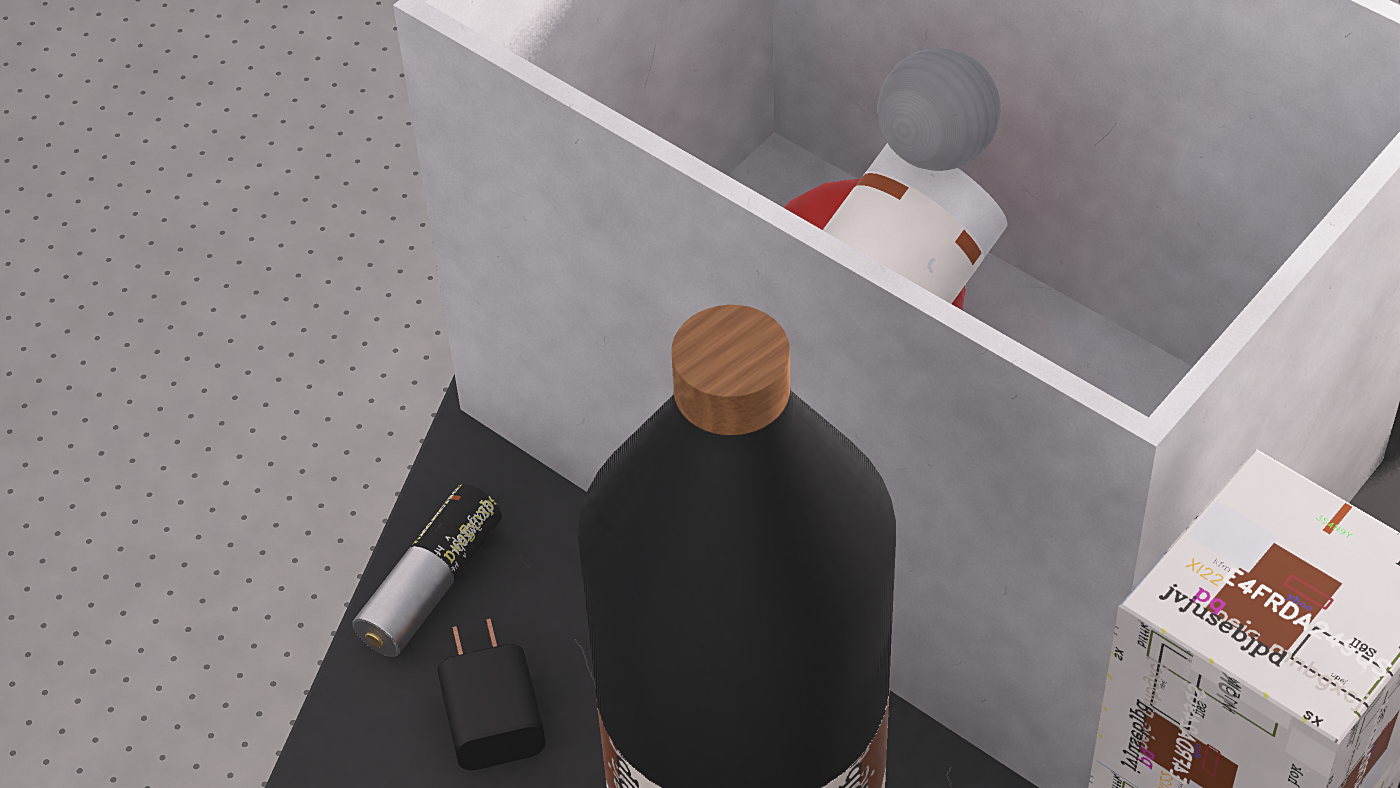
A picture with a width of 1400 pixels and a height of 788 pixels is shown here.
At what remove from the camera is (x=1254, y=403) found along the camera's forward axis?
0.832 m

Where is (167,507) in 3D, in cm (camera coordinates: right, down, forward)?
(-41.2, 8.8, 206.7)

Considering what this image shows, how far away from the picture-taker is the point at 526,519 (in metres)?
1.028

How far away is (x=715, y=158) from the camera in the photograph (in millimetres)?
1114

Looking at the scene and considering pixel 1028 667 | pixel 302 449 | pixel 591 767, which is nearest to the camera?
pixel 1028 667

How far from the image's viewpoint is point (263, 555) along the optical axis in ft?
6.679

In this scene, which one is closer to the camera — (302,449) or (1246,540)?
(1246,540)

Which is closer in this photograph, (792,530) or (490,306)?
(792,530)

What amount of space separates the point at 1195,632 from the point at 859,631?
0.305 ft

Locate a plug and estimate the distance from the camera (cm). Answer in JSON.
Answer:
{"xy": [490, 705], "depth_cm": 95.1}

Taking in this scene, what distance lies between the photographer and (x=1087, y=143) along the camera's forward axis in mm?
1013

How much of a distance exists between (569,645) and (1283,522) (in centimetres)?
32.4

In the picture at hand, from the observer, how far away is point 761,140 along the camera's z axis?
114.0cm

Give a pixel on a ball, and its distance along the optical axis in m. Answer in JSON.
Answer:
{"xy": [939, 109], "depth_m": 0.912}

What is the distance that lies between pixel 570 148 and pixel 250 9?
1.596m

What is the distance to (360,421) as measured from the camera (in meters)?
2.112

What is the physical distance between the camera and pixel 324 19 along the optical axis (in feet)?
7.856

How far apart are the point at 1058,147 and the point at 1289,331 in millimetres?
221

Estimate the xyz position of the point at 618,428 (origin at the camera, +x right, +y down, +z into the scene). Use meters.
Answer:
(-0.030, 0.013, 0.982)
